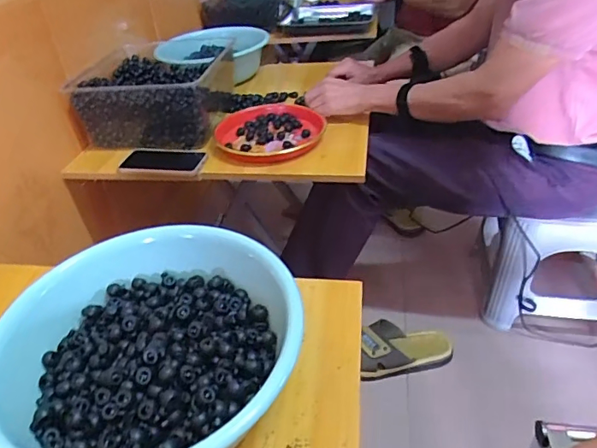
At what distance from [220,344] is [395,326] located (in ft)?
2.314

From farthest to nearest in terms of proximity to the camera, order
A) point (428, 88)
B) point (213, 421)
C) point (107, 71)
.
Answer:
point (107, 71) → point (428, 88) → point (213, 421)

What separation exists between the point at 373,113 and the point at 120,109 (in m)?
0.482

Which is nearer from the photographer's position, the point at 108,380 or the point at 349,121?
the point at 108,380

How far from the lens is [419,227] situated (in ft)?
4.521

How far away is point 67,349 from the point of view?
493 mm

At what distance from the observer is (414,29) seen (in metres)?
1.545

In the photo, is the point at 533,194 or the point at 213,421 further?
the point at 533,194

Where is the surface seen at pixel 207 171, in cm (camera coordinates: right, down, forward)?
(-16.5, -9.5, 85.2)

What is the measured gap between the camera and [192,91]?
0.852 metres

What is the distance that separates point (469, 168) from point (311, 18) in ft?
2.748

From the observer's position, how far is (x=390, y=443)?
1.023 m

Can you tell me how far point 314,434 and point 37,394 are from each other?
0.905ft

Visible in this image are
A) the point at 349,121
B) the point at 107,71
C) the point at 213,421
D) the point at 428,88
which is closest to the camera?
the point at 213,421

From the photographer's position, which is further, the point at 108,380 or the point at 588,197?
the point at 588,197

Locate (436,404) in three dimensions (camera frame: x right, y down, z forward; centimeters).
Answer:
(28.4, 37.5, 106.4)

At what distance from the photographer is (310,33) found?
1.404 metres

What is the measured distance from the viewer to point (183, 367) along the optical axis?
1.487ft

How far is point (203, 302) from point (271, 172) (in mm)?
356

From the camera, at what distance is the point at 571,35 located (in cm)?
70.9

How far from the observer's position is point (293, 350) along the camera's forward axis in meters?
0.416

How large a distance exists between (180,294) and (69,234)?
0.477m

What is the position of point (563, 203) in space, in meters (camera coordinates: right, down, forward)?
(0.481, -0.040, 0.930)
